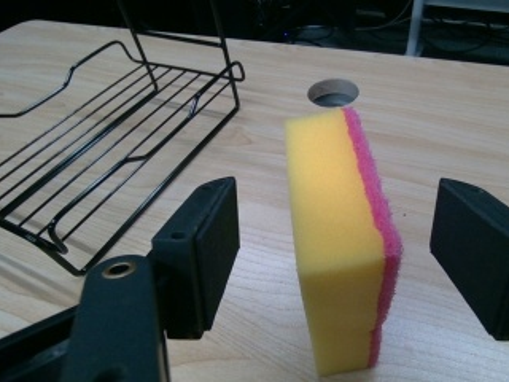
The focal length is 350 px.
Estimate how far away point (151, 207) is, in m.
0.260
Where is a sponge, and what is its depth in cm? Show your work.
Location: (344, 233)
Edges: (295, 247), (396, 231)
Span in pixels = √((396 - 295)² + (247 - 231)²) = 102 px
Physical span ≈ 2.9 cm
Depth = focal length × physical span / span in pixels = 350 × 2.9 / 102 = 10.0 cm
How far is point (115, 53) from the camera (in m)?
0.444
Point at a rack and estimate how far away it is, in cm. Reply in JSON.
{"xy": [135, 124], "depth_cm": 33.3}
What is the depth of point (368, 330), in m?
0.131
